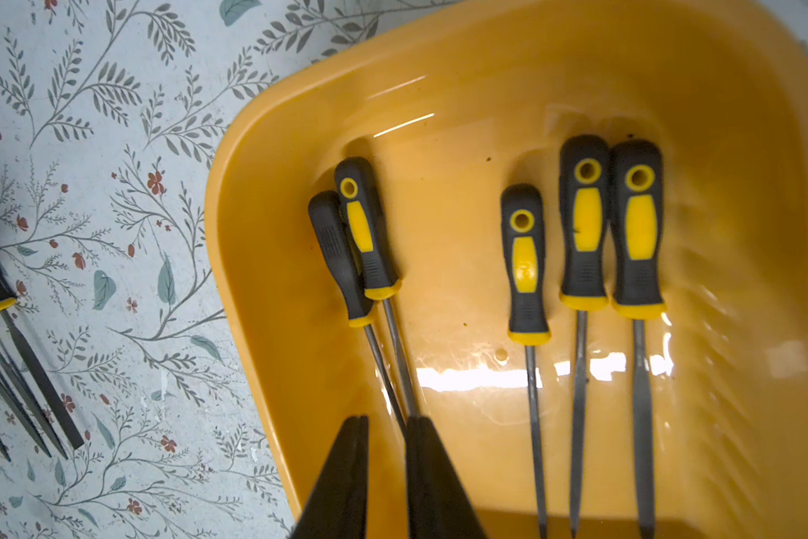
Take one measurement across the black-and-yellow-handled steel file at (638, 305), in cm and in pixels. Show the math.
Physical span: about 16.6 cm
Opposite edges: (636, 139), (641, 535)
Apparent span = sqrt((641 - 636)^2 + (535 - 139)^2) = 396 px
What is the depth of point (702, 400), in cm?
14.4
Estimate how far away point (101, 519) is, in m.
0.329
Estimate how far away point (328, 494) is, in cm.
6.7
